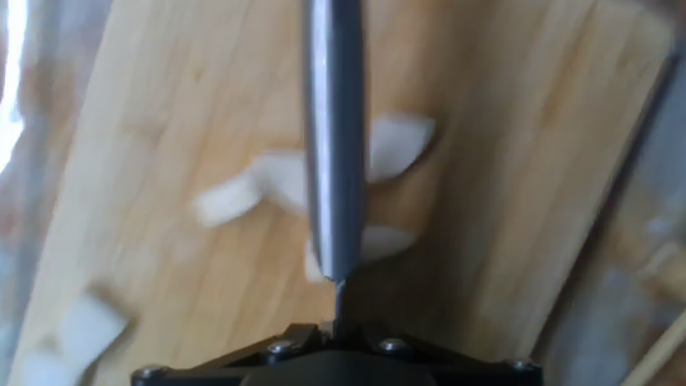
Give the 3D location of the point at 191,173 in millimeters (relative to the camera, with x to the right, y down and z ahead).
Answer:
(-70, -9, 269)

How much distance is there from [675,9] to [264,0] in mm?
186

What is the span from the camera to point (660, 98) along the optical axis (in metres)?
0.269

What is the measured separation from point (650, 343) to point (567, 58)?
0.495 feet

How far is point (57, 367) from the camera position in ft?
0.928

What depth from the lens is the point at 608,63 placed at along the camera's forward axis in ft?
0.822

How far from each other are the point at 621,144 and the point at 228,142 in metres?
0.176

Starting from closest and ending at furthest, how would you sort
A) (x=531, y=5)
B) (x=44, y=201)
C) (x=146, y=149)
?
(x=531, y=5) → (x=146, y=149) → (x=44, y=201)

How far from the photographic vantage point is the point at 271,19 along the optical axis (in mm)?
254

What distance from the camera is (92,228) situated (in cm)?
27.7

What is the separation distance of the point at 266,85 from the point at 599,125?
0.149m

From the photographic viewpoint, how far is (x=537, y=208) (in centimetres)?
26.5

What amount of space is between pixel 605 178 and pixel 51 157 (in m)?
0.264

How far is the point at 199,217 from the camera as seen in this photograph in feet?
0.894

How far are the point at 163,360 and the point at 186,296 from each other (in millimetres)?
34

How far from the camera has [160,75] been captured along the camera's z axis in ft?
0.856

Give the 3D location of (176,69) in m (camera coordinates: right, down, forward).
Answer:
(-0.075, -0.055, 0.260)

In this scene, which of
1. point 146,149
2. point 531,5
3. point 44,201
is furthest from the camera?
point 44,201

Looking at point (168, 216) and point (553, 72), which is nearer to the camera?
point (553, 72)

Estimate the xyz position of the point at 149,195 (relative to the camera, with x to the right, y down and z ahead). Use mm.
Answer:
(-90, 1, 272)

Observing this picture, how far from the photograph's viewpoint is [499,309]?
0.275 m

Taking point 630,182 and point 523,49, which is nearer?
point 523,49

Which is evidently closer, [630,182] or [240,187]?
[240,187]
